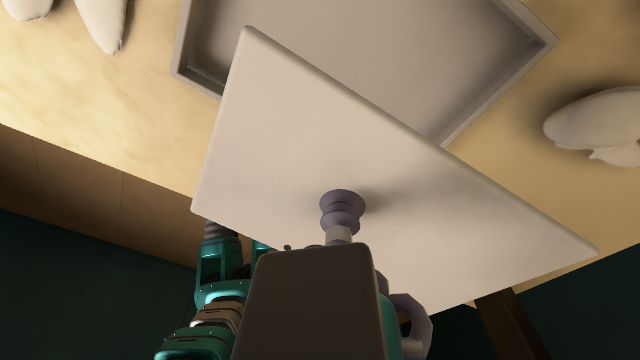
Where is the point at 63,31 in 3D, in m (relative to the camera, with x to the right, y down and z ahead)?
(-0.254, -0.147, 0.247)

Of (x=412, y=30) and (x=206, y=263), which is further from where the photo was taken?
(x=206, y=263)

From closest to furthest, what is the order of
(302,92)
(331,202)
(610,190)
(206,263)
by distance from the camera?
1. (302,92)
2. (331,202)
3. (610,190)
4. (206,263)

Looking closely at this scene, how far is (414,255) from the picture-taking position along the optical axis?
152 millimetres

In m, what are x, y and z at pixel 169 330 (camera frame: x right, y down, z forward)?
(-1.047, 1.047, 1.735)

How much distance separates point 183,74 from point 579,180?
1.623ft

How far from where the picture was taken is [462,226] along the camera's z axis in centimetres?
13.0

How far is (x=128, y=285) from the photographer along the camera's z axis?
1.786 metres

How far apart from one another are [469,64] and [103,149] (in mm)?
452

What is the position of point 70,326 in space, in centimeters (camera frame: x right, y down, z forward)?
(-151.0, 88.7, 151.0)

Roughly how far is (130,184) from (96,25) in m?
1.593

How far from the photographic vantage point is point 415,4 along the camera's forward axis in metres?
0.214

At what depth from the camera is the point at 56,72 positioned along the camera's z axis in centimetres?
27.3

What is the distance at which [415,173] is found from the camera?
11.3 cm

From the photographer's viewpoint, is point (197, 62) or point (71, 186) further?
point (71, 186)

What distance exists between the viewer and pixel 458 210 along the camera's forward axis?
0.404 ft

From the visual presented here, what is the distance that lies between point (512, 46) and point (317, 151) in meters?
0.241

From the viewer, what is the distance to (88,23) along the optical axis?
0.234 m

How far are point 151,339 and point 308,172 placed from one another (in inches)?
85.57

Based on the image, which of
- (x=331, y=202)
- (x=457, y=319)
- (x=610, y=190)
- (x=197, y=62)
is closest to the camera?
(x=331, y=202)

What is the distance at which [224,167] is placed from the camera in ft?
0.422

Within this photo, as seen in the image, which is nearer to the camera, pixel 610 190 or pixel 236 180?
pixel 236 180

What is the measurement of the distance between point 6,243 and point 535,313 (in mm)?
3503
